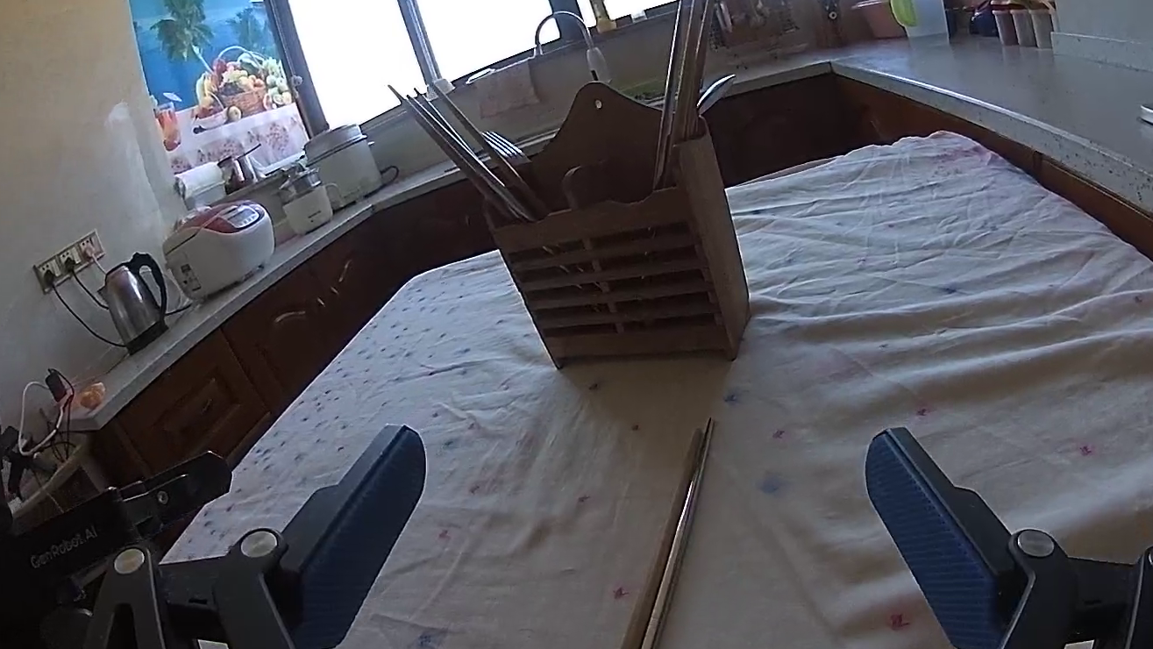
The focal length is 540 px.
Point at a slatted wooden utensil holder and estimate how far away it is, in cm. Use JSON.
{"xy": [637, 275], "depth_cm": 33.4}
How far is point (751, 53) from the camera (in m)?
1.618
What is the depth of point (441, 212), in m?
1.547
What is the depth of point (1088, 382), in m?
0.199
